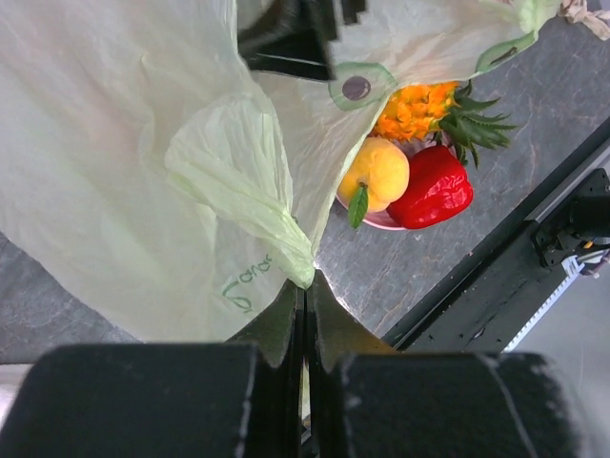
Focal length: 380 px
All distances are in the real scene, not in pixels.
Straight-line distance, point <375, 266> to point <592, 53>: 534 millimeters.
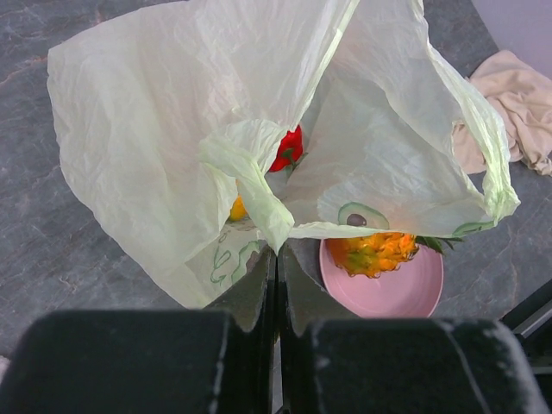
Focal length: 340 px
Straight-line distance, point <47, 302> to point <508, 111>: 781 millimeters.
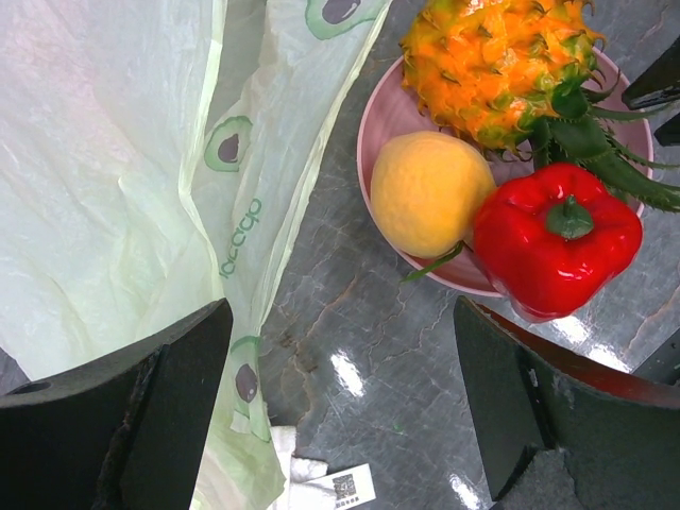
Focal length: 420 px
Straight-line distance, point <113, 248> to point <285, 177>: 106 millimeters.
